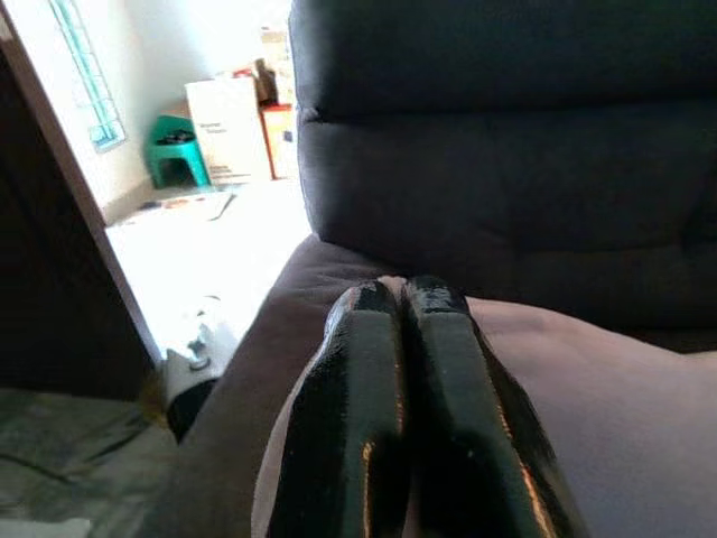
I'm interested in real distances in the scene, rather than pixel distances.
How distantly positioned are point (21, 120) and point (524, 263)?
2.984 ft

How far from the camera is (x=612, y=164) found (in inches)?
23.25

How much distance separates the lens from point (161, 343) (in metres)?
1.12

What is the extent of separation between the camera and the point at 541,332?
0.12 m

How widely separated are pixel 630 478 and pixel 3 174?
1139 mm

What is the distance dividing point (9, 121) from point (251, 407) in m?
0.79

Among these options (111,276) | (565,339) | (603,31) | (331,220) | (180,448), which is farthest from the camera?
(111,276)

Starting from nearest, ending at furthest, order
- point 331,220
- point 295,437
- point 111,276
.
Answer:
point 295,437 → point 331,220 → point 111,276

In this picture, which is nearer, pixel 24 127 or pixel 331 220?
pixel 331 220

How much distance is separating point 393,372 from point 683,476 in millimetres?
70

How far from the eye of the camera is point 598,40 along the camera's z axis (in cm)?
54.7

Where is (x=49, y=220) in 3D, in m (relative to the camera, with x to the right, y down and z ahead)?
(-0.650, -0.099, 0.937)

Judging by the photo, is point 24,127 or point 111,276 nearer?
point 24,127

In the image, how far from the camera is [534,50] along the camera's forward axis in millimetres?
559

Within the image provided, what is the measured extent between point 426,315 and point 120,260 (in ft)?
3.59

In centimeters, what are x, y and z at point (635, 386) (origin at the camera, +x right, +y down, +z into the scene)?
(6.3, 2.7, 10.5)

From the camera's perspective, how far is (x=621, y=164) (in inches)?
23.20

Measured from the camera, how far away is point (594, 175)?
0.59m

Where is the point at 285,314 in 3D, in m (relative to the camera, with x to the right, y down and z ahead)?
(-0.096, 0.057, 0.560)

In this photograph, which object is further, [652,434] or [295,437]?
[652,434]

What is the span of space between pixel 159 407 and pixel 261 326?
0.62m

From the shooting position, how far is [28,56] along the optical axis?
811 millimetres

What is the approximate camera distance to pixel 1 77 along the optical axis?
2.589 feet
